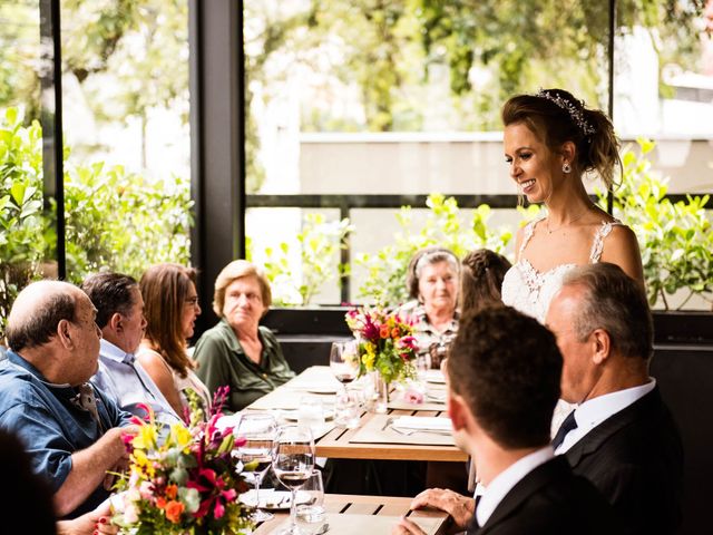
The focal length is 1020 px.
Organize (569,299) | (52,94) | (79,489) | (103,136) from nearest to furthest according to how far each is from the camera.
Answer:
(569,299) → (79,489) → (52,94) → (103,136)

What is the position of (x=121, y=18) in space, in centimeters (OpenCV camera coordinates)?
(-126, -134, 550)

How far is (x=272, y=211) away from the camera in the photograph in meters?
6.55

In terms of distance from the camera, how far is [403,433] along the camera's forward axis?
3.77 metres

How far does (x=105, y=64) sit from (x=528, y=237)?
2.60 metres

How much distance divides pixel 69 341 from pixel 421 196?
3891 mm

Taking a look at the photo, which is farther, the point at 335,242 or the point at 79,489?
the point at 335,242

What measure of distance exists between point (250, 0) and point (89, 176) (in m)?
2.06

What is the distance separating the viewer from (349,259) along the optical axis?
657cm

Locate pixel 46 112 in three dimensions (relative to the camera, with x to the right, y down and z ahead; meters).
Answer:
(-1.28, -0.64, 4.21)

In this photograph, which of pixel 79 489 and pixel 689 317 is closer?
pixel 79 489

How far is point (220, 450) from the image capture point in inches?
80.6

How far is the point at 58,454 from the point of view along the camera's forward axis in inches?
108

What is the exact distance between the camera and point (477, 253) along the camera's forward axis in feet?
15.7

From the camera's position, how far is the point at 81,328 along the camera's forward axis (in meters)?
2.95

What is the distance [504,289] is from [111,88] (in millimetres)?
2603

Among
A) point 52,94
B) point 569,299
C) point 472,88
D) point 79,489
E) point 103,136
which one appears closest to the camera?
point 569,299

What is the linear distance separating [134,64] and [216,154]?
0.89m

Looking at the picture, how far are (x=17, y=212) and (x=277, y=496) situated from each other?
5.70ft

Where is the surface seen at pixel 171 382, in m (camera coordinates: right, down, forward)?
(-0.74, 0.46, 4.06)

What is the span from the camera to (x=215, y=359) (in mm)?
5023

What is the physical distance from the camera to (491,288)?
4695 millimetres

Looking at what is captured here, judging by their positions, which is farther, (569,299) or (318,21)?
(318,21)
